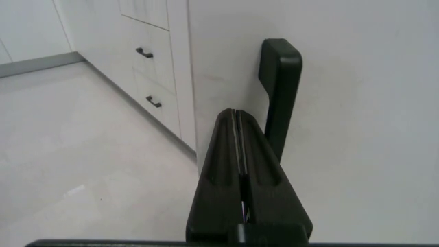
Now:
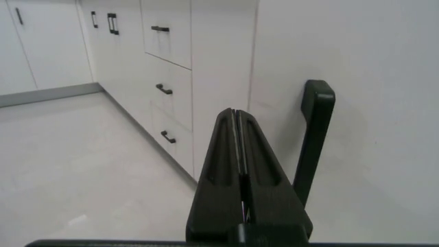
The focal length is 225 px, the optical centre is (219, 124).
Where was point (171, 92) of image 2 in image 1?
[151, 55]
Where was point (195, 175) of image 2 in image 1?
[182, 136]
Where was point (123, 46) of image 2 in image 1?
[97, 10]
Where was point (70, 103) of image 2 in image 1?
[51, 76]
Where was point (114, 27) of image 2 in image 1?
out of view
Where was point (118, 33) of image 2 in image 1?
out of view
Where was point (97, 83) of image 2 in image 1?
[76, 52]
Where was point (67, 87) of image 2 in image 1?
[44, 58]
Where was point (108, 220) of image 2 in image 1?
[103, 183]
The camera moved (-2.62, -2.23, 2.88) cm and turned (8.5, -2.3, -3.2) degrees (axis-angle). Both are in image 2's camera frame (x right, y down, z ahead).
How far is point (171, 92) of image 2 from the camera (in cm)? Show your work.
In image 1: (151, 55)
Lens distortion: small
Without the rotation = (151, 55) rotated by (-8.5, 2.3, 3.2) degrees = (166, 87)
Shift in x = 166 - 171 = -5 px, too small to triangulate
Depth: about 84.9 cm
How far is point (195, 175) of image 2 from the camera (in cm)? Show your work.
In image 1: (182, 136)
Lens distortion: small
Without the rotation = (182, 136) rotated by (-8.5, 2.3, 3.2) degrees = (189, 168)
Shift in y = 168 - 175 = -7 px, too small to triangulate
Depth: about 86.6 cm
